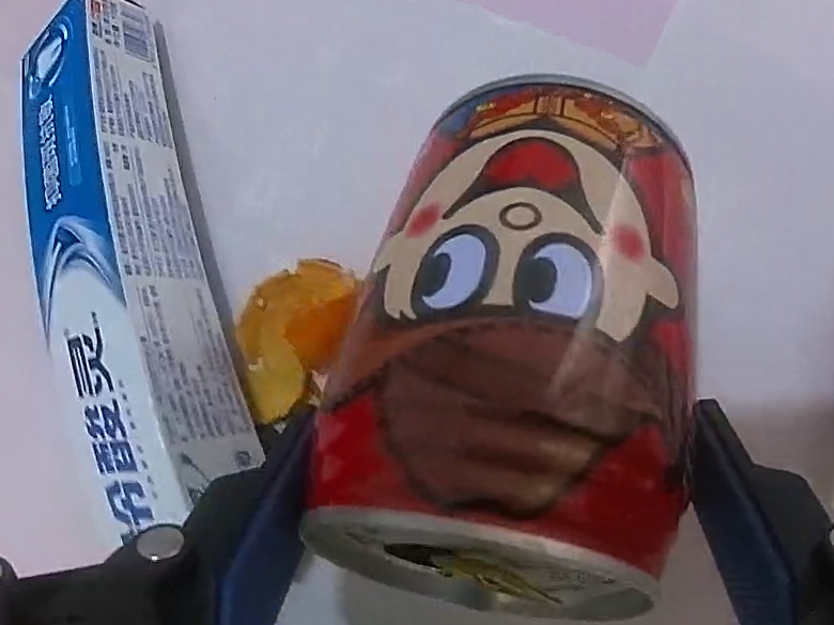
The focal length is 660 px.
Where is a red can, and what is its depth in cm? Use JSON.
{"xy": [527, 318], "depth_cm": 9.2}
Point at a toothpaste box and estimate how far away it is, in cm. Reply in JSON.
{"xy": [122, 267], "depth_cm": 15.7}
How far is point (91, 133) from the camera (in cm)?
16.8
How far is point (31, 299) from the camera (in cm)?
21.0
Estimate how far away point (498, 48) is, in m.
0.20
